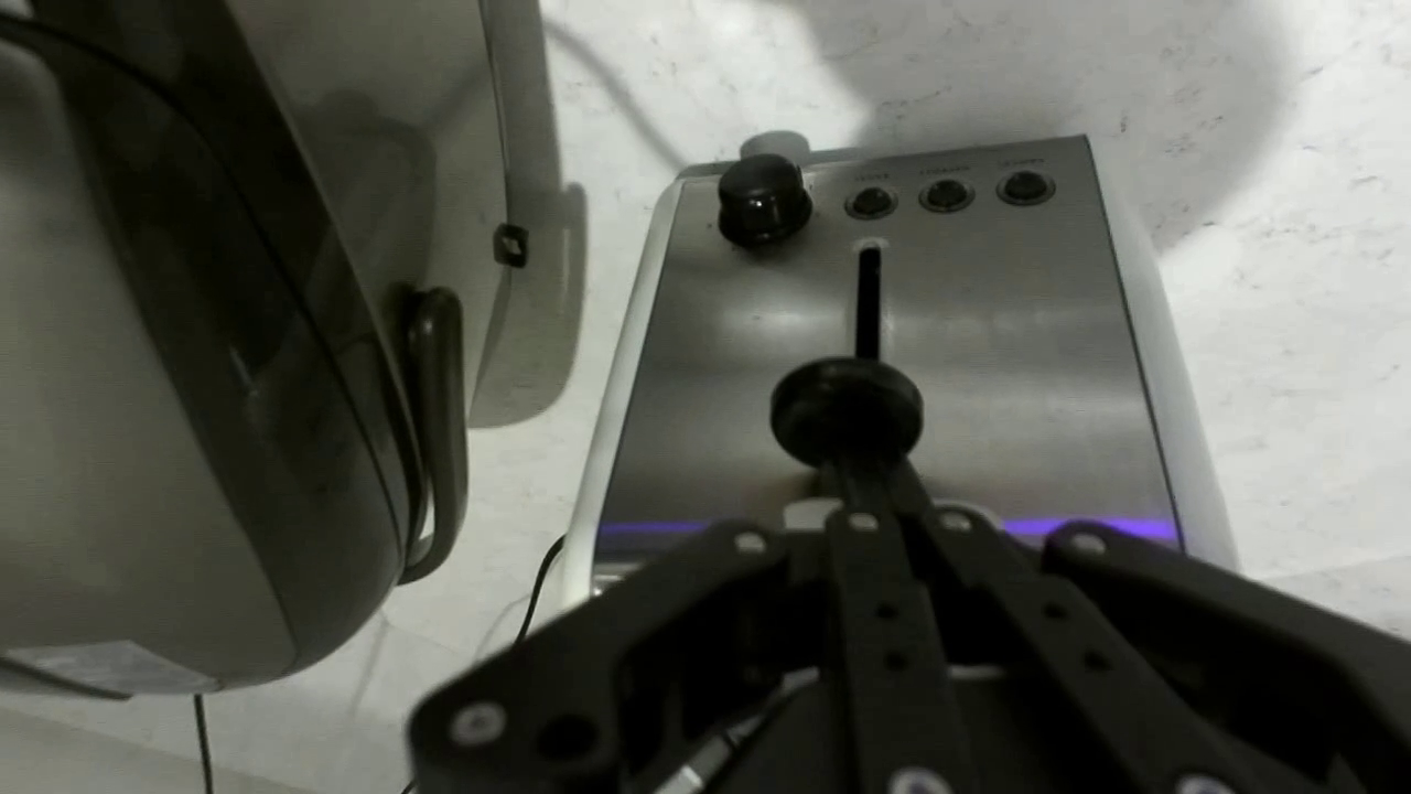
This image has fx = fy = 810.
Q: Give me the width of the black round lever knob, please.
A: 3.2 centimeters
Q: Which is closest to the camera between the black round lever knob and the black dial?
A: the black round lever knob
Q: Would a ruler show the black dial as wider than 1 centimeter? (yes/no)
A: yes
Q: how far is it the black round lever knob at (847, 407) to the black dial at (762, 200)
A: 9.5 centimeters
